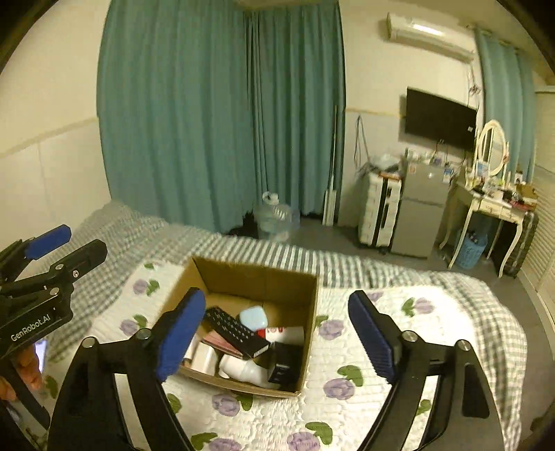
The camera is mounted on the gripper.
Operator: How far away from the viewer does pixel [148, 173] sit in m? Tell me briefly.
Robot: Maybe 1.07 meters.
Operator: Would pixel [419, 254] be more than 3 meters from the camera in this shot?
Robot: no
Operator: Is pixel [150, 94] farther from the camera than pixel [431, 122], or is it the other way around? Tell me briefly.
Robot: Pixel [431, 122] is the more distant one.
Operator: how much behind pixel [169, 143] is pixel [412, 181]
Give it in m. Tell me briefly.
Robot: Roughly 0.20 meters farther from the camera.
